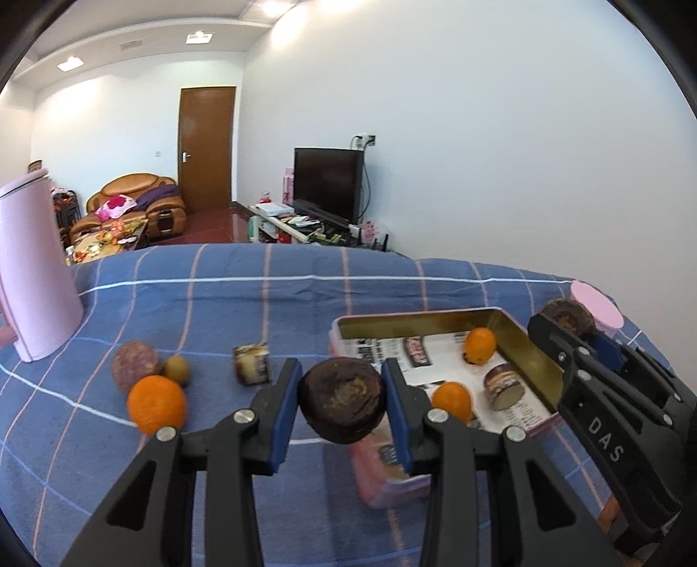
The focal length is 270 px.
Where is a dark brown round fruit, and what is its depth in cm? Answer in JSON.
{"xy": [341, 406], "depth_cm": 9.7}
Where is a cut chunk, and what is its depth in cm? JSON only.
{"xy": [251, 364], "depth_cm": 19.8}
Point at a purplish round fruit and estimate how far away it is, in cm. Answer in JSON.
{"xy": [134, 360], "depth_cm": 16.0}
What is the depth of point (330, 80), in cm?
152.2
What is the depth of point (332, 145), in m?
1.72
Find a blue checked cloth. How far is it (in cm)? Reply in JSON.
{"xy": [261, 297], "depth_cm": 27.7}
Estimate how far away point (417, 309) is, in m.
0.29
